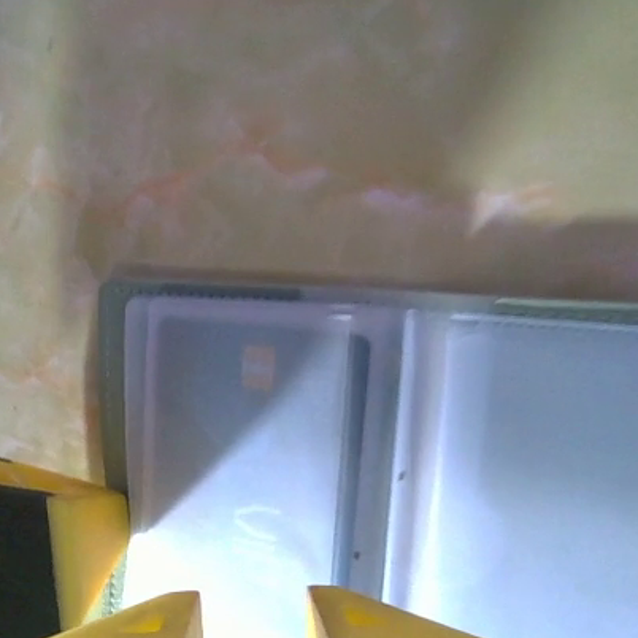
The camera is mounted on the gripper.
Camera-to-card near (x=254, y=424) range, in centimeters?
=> Somewhere near 15.0 centimeters.
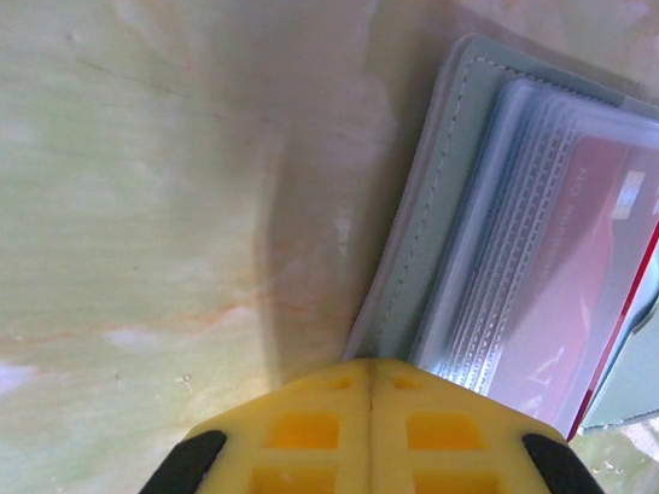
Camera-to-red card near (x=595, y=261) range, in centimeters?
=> Somewhere near 10.2 centimeters.
